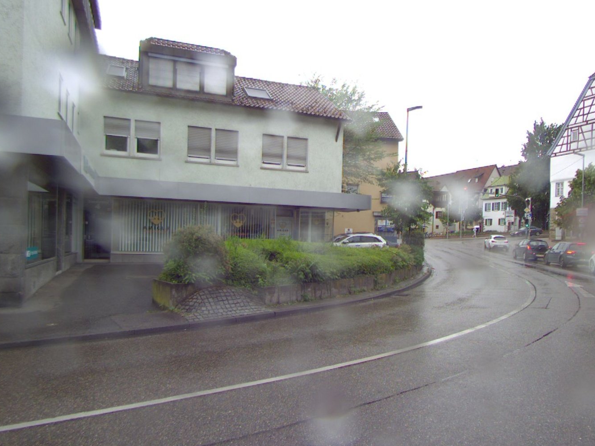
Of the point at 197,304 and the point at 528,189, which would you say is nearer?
the point at 197,304

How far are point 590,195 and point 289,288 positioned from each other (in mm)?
33800

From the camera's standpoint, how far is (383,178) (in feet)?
63.4

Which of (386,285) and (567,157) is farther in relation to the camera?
(567,157)

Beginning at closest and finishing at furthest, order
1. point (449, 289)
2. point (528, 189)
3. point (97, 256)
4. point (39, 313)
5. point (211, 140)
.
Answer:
1. point (39, 313)
2. point (449, 289)
3. point (97, 256)
4. point (211, 140)
5. point (528, 189)

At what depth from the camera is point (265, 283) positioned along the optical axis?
10220 millimetres

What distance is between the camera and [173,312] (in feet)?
28.9

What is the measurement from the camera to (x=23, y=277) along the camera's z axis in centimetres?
923

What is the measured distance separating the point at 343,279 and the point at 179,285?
16.3 ft

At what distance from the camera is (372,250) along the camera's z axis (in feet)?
50.4

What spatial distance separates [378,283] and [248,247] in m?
4.70

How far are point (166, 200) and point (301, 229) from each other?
8.43 metres

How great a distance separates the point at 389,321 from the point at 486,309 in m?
5.37

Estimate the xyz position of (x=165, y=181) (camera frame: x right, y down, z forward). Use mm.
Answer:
(-5238, -1585, 17573)

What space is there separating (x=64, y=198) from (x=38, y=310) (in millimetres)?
9766

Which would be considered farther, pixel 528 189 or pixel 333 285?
pixel 528 189

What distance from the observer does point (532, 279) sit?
1567 cm

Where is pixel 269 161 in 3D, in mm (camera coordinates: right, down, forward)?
(-1289, -2676, 20085)

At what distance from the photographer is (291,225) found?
21.1 metres

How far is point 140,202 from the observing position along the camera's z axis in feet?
59.6

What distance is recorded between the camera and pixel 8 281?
8636 millimetres

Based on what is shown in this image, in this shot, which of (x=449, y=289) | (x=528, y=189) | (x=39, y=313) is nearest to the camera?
(x=39, y=313)

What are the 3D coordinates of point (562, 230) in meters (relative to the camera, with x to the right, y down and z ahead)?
(31.33, 0.88, 51.90)
